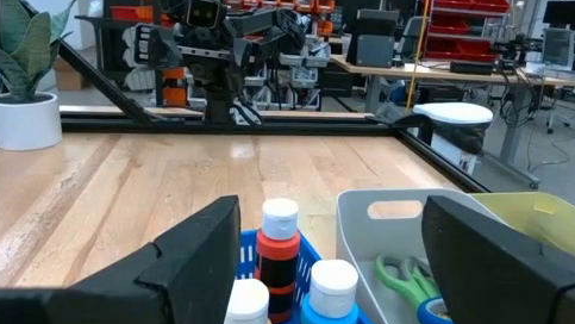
Q1. Looking at this photo, what's the depth of point (118, 75)? Use m. Leave out the unit.
A1. 3.618

Q2. Does point (170, 301) fall at a range of less than 0.15 meters from the camera? Yes or no?
A2. Yes

Q3. Depth estimate for point (543, 78), please. Use m. Leave out the unit.
A3. 2.361

Q4. Give the depth of point (89, 141) relative to the camera. Use m. Leave out the unit.
A4. 0.669

Q5. I need to know if point (82, 37) is closer than 6 meters to the camera. Yes or no?
A5. Yes

Q6. Depth of point (38, 118) from the viewer? Use m. Leave out the unit.
A6. 0.605

Q7. Point (431, 230) is how far from the camera? Use m. Leave out the unit.
A7. 0.098

